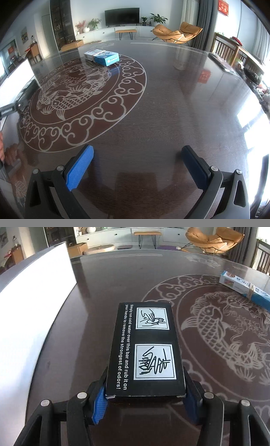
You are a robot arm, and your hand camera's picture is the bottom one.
What's the distance from my viewpoint to the table seen at (104, 290)?
Answer:
8.9 inches
Could you check which is nearer to the camera, the point at (96, 361) or the point at (160, 332)?
Answer:
The point at (160, 332)
I need to know: is the point at (251, 293) over 3 inches from the camera? True or false?
Answer:
True
For this image, is the camera closer to the point at (94, 370) or not, when compared with the point at (214, 272)? True or false?
Answer:
True
